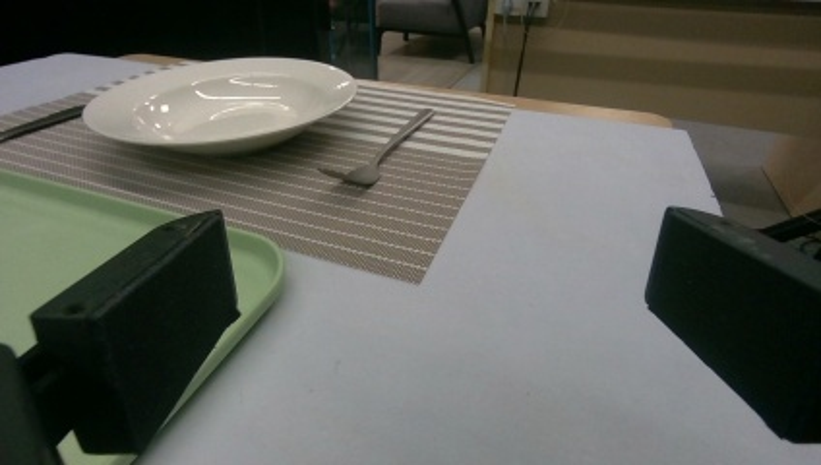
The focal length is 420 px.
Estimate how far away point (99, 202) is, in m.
0.258
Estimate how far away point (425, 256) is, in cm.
23.5
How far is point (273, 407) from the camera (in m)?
0.162
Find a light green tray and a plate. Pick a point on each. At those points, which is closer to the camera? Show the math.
Light green tray: at (66, 225), depth ≈ 25.1 cm
Plate: at (223, 107), depth ≈ 40.1 cm
Comparison: 25.1 < 40.1
Closer to the camera: light green tray
